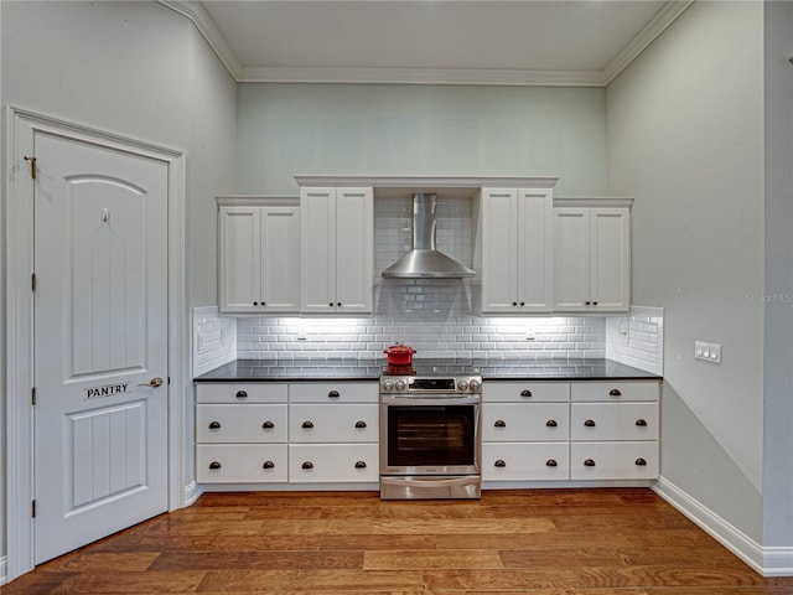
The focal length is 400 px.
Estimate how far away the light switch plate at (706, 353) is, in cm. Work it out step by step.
Edges: (694, 352), (721, 352)
Physical size ≈ 18.0 cm
Size in the image = 721 − 694 = 27 px
Depth = focal length × physical size / size in the image = 400 × 18.0 / 27 = 266.7 cm
